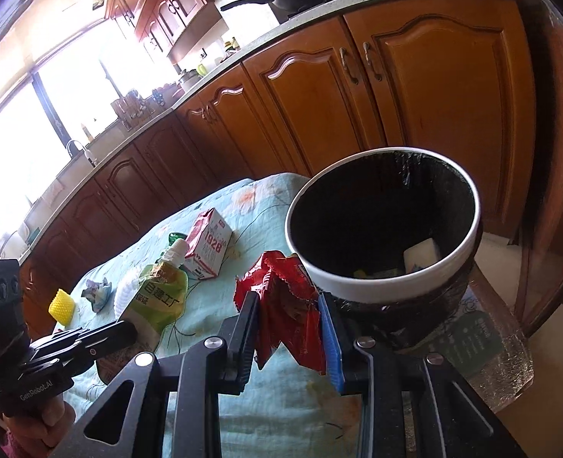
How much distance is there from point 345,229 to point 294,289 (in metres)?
0.207

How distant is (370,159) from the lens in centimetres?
27.7

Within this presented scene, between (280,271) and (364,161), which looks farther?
(364,161)

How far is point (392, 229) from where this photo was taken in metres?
0.304

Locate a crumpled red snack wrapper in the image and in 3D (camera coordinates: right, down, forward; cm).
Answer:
(288, 300), at (0.3, 3.7, 11.8)

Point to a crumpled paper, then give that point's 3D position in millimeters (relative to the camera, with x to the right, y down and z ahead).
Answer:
[99,288], at (-371, 115, 362)

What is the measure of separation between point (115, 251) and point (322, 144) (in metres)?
1.435

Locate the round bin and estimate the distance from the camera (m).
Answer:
[357, 280], 0.156 m

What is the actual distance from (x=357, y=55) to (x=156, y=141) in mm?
1335

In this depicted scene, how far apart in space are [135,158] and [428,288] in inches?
63.28

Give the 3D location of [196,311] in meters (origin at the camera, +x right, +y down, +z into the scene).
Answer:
(-0.094, 0.090, 0.237)

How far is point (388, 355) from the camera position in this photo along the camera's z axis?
2.66 inches

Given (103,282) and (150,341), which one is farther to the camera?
(103,282)

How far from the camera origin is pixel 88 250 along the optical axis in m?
1.174

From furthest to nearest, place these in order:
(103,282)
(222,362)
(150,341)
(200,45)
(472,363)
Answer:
(200,45)
(103,282)
(472,363)
(150,341)
(222,362)

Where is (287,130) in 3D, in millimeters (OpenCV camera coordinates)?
(20, -377, 858)

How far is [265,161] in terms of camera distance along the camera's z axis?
1.117m

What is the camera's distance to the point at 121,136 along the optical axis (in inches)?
58.20

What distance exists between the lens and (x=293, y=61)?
588mm

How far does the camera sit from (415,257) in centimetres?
27.3
